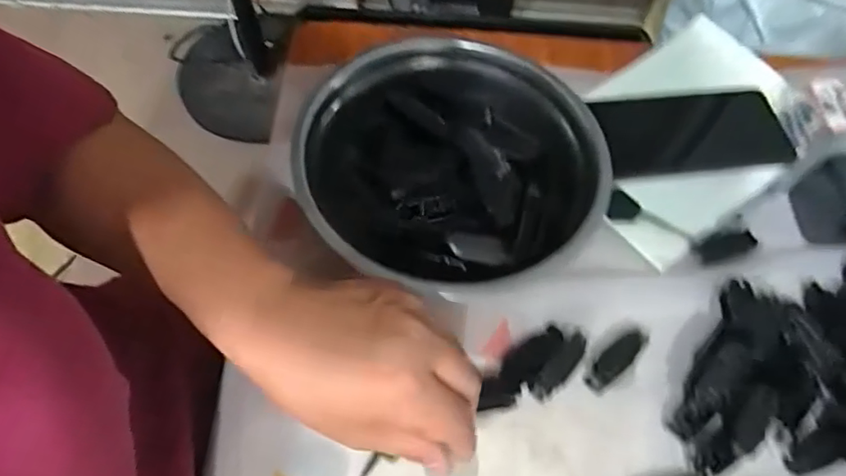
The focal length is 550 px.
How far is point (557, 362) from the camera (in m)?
0.34
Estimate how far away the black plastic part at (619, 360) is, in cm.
35.4
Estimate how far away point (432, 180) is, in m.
0.36
